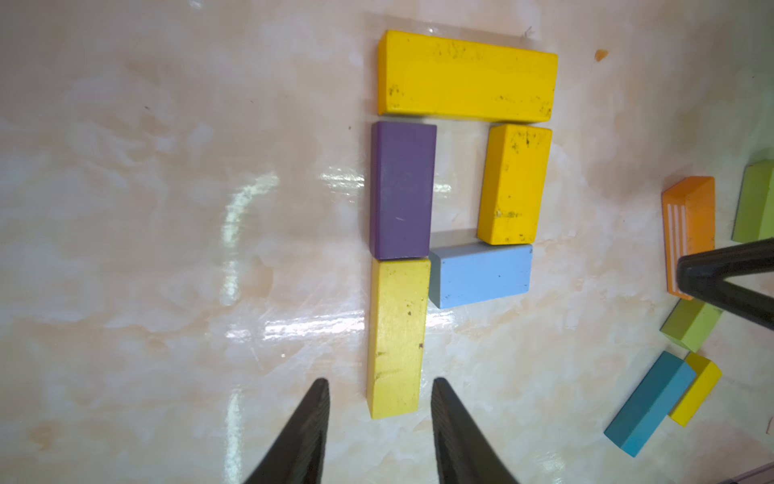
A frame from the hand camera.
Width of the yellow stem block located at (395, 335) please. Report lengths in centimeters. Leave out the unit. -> 3.1
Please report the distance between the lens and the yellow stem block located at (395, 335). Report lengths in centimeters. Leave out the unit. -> 14.5
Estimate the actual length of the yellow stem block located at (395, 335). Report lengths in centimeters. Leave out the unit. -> 8.8
